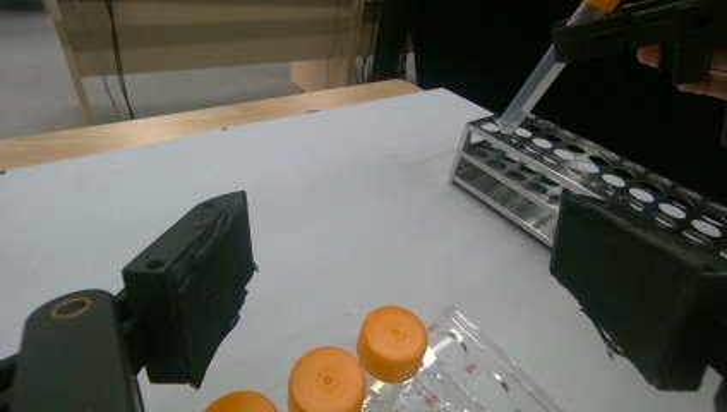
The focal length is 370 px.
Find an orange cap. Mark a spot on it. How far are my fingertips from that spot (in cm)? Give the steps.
Where the fingertips would meet: at (396, 212), depth ≈ 11.2 cm
Orange cap: at (391, 337), depth ≈ 11.2 cm
Forward = object depth - fingertip depth = 11.2 - 11.2 = 0.0 cm
Right of the fingertips ≈ -0.1 cm
Down from the fingertips ≈ 3.7 cm
Distance = √(forward² + right² + down²) = √(0.0² + (-0.1)² + 3.7²) = 3.7 cm
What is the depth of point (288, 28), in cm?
161.1
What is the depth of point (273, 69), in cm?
256.6
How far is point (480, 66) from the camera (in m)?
1.302
